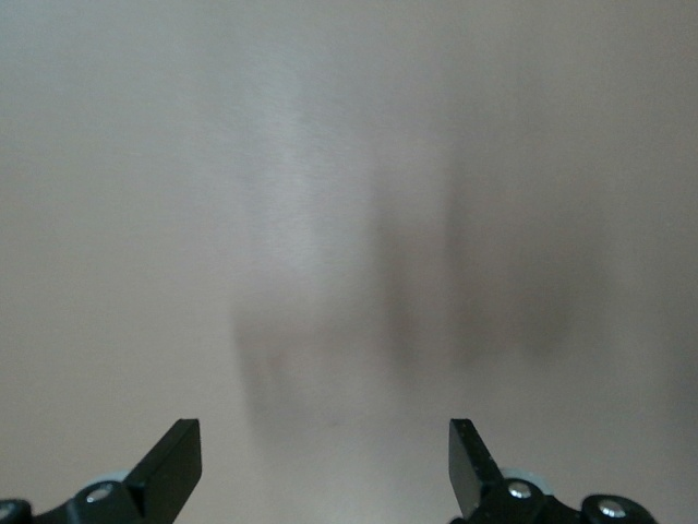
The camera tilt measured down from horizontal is 82°.
